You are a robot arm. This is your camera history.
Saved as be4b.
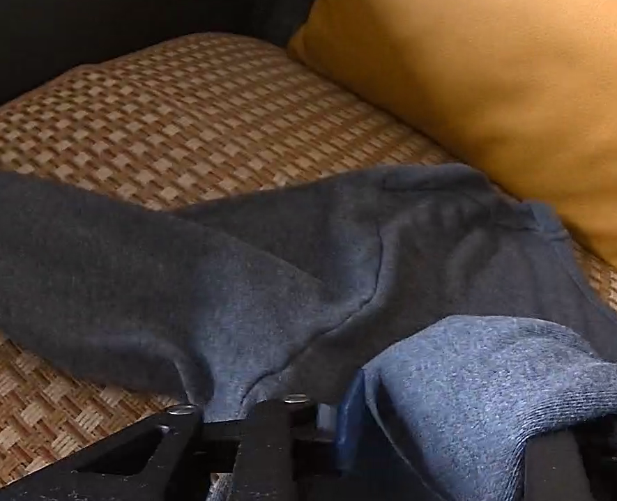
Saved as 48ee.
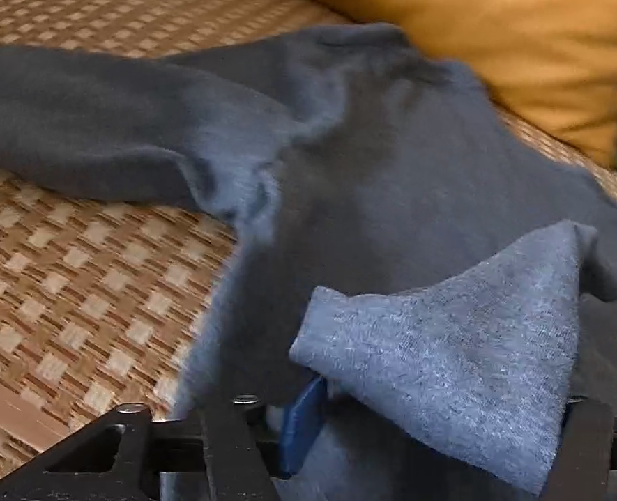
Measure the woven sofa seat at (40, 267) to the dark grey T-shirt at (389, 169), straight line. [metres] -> 0.169
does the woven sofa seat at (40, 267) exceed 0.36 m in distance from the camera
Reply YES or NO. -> NO
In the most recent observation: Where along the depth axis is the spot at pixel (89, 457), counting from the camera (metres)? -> 0.084
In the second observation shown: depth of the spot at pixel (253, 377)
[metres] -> 0.158
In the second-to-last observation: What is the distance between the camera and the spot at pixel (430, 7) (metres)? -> 0.341
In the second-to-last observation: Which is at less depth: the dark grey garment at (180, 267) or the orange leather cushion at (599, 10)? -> dark grey garment
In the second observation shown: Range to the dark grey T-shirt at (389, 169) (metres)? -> 0.259
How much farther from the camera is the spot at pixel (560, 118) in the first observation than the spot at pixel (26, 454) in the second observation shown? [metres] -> 0.179
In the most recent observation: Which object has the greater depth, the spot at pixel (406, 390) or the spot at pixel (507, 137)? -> spot at pixel (507, 137)
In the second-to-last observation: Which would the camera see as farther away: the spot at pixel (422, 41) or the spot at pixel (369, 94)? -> spot at pixel (369, 94)
